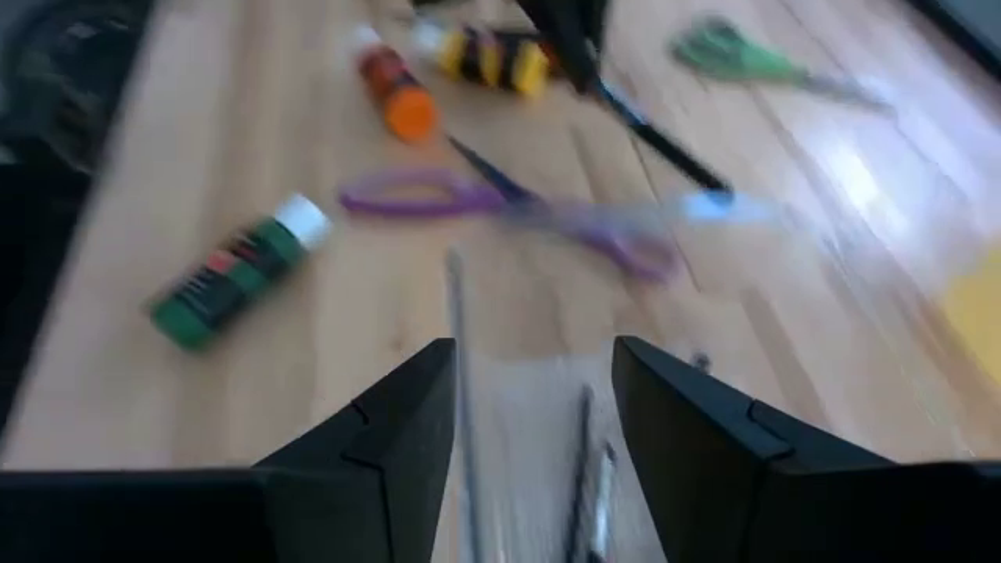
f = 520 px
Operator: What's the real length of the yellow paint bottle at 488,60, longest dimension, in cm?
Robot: 10.8
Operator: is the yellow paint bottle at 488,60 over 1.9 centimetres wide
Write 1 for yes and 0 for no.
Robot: 1
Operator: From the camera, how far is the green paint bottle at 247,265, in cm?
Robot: 26.3
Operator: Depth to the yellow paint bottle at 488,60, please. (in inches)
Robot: 14.9
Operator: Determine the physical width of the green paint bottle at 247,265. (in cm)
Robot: 3.1
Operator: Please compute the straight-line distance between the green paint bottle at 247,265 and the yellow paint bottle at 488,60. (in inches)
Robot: 9.0
